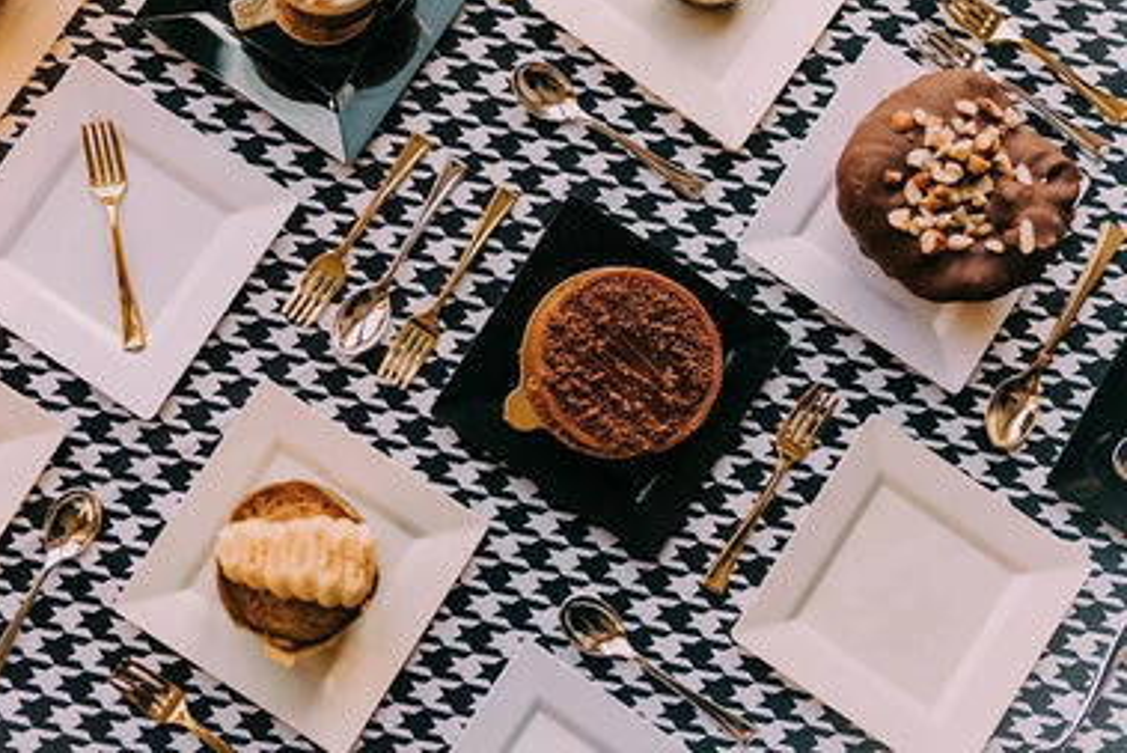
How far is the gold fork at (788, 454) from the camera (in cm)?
105.4
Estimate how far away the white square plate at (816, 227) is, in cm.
105.3
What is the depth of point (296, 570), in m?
1.011
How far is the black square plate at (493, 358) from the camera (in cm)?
104.8
